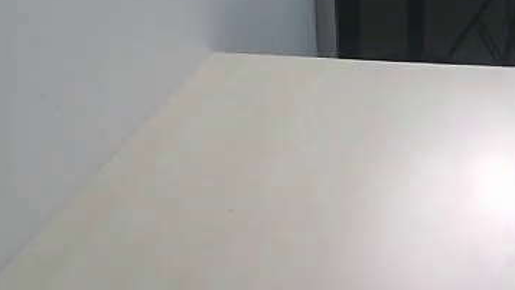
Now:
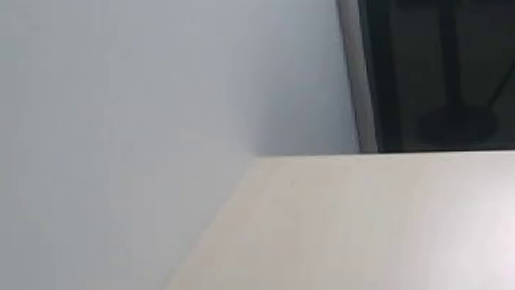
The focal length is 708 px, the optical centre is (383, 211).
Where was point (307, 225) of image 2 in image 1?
[264, 124]
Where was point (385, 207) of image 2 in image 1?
[351, 112]
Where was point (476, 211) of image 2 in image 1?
[449, 123]
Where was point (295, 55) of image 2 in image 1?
out of view
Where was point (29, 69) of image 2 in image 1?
out of view
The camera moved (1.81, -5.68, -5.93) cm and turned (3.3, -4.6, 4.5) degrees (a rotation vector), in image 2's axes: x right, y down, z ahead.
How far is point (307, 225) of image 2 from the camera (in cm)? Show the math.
Match in image 1: (264, 124)
Lens distortion: small
Corrected for the turn = (264, 124) rotated by (-3.3, 4.6, -4.5) degrees = (317, 173)
Shift in y = 173 − 225 = -52 px
Pixels from centre = 173 − 211 = -38 px
Depth = (focal length × move down − pixels from centre × move ahead) / shift = (708 × (-5.68) − (-38) × (-5.93)) / (-52) = (-4021.44 − 225.34) / (-52) = -4246.78 / (-52) = 81.7 cm
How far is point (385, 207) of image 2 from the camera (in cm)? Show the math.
Match in image 1: (351, 112)
Lens distortion: small
Corrected for the turn = (351, 112) rotated by (-3.3, 4.6, -4.5) degrees = (402, 154)
Shift in y = 154 − 207 = -53 px
Pixels from centre = 154 − 211 = -57 px
Depth = (focal length × move down − pixels from centre × move ahead) / shift = (708 × (-5.68) − (-57) × (-5.93)) / (-53) = (-4021.44 − 338.01) / (-53) = -4359.45 / (-53) = 82.3 cm
